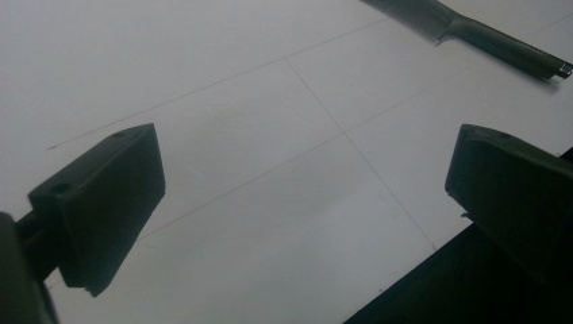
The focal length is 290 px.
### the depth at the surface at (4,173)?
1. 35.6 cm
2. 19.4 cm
2

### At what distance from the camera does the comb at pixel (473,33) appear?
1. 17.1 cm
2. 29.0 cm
2

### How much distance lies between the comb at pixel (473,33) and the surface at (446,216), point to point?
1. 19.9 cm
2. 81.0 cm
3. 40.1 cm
1

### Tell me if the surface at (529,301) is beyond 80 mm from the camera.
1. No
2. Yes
2

